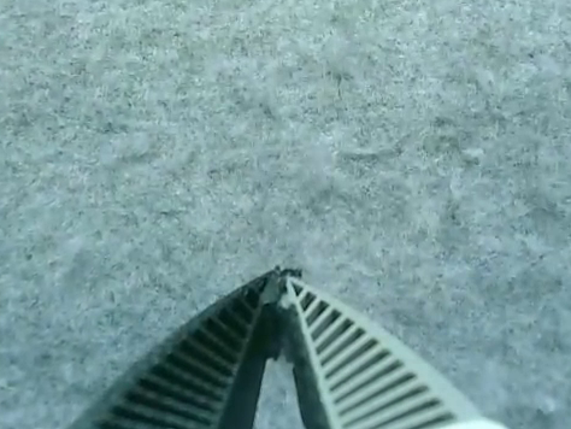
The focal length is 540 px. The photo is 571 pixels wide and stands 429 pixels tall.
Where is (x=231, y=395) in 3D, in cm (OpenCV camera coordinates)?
(-0.9, 3.1, 9.4)

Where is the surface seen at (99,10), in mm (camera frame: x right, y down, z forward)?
(-75, -83, 223)

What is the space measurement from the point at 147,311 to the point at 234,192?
0.159 feet

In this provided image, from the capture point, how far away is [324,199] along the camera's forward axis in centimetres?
18.9

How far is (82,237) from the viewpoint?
0.604 feet

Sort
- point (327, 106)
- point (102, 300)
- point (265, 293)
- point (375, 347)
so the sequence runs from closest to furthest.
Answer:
1. point (375, 347)
2. point (265, 293)
3. point (102, 300)
4. point (327, 106)

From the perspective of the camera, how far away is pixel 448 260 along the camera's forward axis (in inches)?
7.08

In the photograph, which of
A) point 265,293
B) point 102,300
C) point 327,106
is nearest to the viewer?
point 265,293

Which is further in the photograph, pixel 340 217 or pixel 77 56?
pixel 77 56

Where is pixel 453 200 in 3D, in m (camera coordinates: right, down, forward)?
(0.059, -0.005, 0.188)

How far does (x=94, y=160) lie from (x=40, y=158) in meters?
0.019

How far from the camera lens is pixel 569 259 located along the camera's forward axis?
0.588 ft

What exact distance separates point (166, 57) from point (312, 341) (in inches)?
5.79

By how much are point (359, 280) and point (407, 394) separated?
90mm

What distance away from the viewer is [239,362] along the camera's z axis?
10.1cm

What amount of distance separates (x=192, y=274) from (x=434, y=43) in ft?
0.430

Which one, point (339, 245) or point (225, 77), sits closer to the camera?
point (339, 245)

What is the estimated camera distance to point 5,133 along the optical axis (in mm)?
201

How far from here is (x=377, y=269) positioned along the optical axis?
17.9cm

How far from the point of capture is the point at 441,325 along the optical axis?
0.171m

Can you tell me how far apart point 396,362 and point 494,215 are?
10.8 cm

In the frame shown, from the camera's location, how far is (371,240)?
0.599 feet

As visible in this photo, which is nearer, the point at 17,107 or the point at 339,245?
the point at 339,245
